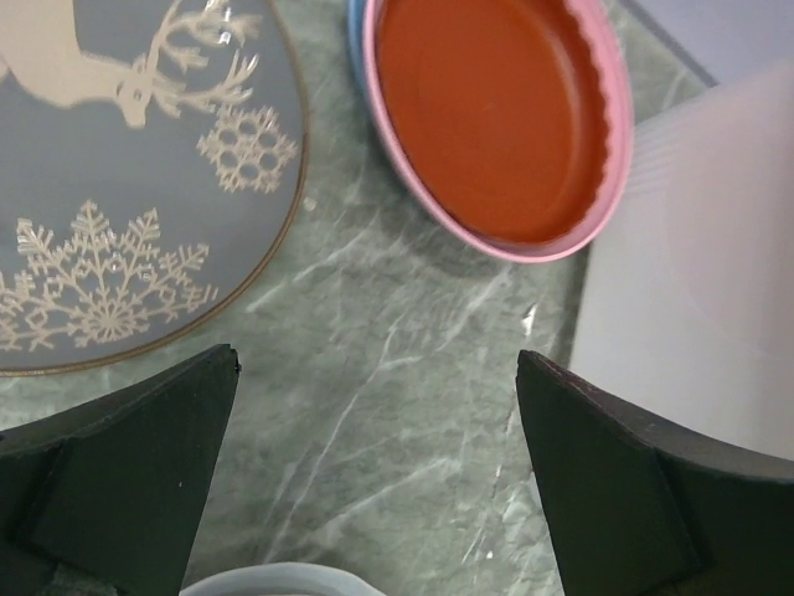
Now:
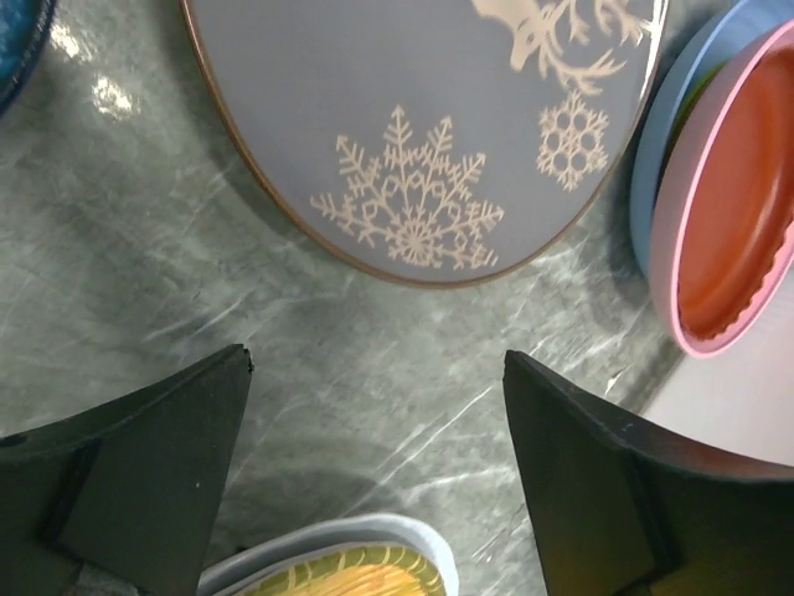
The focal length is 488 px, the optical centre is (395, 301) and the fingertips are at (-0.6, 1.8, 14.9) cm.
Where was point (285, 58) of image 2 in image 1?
out of view
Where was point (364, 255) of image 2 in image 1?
[41, 360]
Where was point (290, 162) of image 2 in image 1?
out of view
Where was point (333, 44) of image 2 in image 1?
out of view
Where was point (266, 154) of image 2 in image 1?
out of view
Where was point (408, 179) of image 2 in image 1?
[73, 272]
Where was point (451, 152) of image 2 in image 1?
[112, 226]
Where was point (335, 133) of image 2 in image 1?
out of view
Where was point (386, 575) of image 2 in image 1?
out of view
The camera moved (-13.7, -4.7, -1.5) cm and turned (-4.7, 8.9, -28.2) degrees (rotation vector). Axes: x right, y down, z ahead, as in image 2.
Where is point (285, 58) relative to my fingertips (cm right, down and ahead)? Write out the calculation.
Same point in image 1: out of view, so can't triangulate
Depth ≈ 14.4 cm
Right of the camera = (x - centre x) × depth / focal length = (285 - 395) × 14.4 / 488 = -3.2 cm
Down from the camera = (y - centre y) × depth / focal length = (58 - 301) × 14.4 / 488 = -7.2 cm
Offset = (right, down, depth) - fingertips = (-3.2, -7.2, 14.4) - (-0.6, 1.8, 14.9) = (-2.6, -9.0, -0.5) cm
If I closed now, would that point be between the fingertips? no
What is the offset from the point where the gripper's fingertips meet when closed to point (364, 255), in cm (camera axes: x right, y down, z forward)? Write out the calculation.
Same point in image 1: (41, 360)
Lens distortion: small
With the camera's turn undone = (41, 360) rotated by (4.7, -8.9, 28.2) degrees = (-64, 106)
Disparity in x = -64 - 364 = -428 px
Pixels from centre = -64 - 395 = -459 px
Depth = (focal length × move right - pixels from centre × move ahead) / disparity = (488 × (-13.7) - (-459) × (-1.5)) / (-428) = (-6685.6 - 688.5) / (-428) = -7374.1 / (-428) = 17.2 cm
Right of the camera = (x - centre x) × depth / focal length = (364 - 395) × 17.2 / 488 = -1.1 cm
Down from the camera = (y - centre y) × depth / focal length = (255 - 301) × 17.2 / 488 = -1.6 cm
Offset = (right, down, depth) - fingertips = (-1.1, -1.6, 17.2) - (-0.6, 1.8, 14.9) = (-0.5, -3.4, 2.3) cm
If I closed now, would that point be between the fingertips? no
